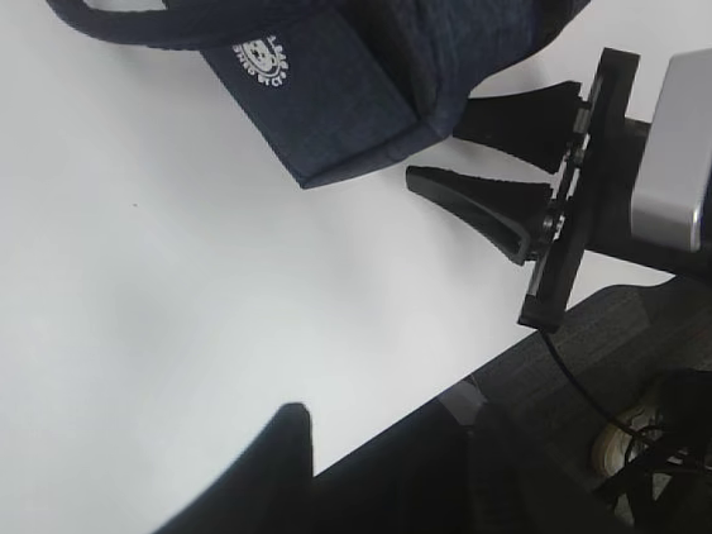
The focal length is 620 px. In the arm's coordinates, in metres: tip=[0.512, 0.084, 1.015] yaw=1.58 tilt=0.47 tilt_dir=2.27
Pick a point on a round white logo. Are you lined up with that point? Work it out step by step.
Round white logo: pixel (262, 57)
Where the gripper would land: (229, 308)
Error right in the picture: about 0.007 m
Error up in the picture: about 0.121 m
Picture right, in the arm's axes = (cos(yaw), sin(yaw)) = (cos(1.58), sin(1.58)) = (-0.009, 1.000)
Picture up, in the arm's axes = (-sin(yaw), cos(yaw)) = (-1.000, -0.009)
Move = error right * picture right + error up * picture up = 0.007 * (-0.009, 1.000) + 0.121 * (-1.000, -0.009) = (-0.121, 0.006) m
Target = tip + move = (0.512, 0.084) + (-0.121, 0.006) = (0.391, 0.090) m
Length of the move = sqrt((-0.121)^2 + 0.006^2) = 0.121 m
Lined up (within 0.02 m)? 0.121 >= 0.02, so no
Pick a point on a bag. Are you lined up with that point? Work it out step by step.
Bag: pixel (352, 85)
Where the gripper would land: (229, 308)
Error right in the picture: about 0.035 m
Error up in the picture: about 0.102 m
Picture right, in the arm's axes = (cos(yaw), sin(yaw)) = (cos(1.58), sin(1.58)) = (-0.009, 1.000)
Picture up, in the arm's axes = (-sin(yaw), cos(yaw)) = (-1.000, -0.009)
Move = error right * picture right + error up * picture up = 0.035 * (-0.009, 1.000) + 0.102 * (-1.000, -0.009) = (-0.102, 0.034) m
Target = tip + move = (0.512, 0.084) + (-0.102, 0.034) = (0.410, 0.118) m
Length of the move = sqrt((-0.102)^2 + 0.034^2) = 0.108 m
Lined up (within 0.02 m)? 0.108 >= 0.02, so no
